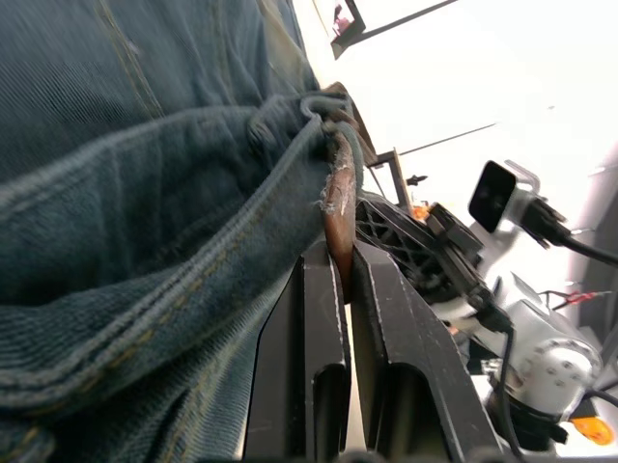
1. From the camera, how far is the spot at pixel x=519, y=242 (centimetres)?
Approximately 22.7 centimetres
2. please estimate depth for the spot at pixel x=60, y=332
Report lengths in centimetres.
Approximately 6.6 centimetres
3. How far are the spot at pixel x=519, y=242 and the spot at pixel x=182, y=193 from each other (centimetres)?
Approximately 19.5 centimetres
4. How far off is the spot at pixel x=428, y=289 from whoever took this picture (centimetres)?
Approximately 23.4 centimetres
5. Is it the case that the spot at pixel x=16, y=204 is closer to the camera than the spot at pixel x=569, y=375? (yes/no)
Yes
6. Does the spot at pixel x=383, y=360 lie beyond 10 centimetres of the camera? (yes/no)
No
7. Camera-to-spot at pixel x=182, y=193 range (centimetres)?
Approximately 12.8 centimetres
